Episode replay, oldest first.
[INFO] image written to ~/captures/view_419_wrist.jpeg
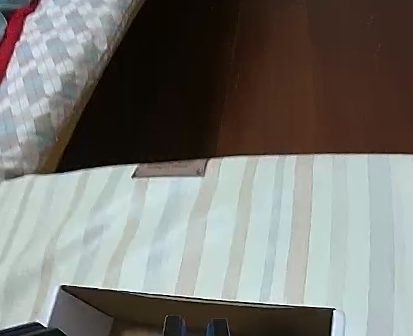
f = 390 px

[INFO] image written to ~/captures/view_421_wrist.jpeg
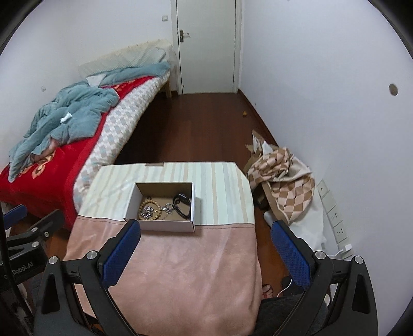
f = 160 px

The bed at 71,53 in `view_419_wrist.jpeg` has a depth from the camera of 24 in.
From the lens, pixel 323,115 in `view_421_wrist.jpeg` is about 24 in away.
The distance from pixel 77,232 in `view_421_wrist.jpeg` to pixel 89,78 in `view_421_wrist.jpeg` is 91 in.
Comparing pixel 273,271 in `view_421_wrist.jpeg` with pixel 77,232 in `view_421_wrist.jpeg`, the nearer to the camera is pixel 77,232 in `view_421_wrist.jpeg`.
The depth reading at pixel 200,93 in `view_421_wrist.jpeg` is 86 in.
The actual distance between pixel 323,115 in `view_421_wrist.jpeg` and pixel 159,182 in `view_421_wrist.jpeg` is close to 33 in.
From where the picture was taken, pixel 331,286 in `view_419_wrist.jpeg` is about 9 in away.
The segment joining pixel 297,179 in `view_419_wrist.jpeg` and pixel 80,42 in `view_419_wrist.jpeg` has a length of 19 in.
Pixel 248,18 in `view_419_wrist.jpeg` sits 51 in from the camera.
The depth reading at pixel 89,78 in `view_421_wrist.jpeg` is 59 in.
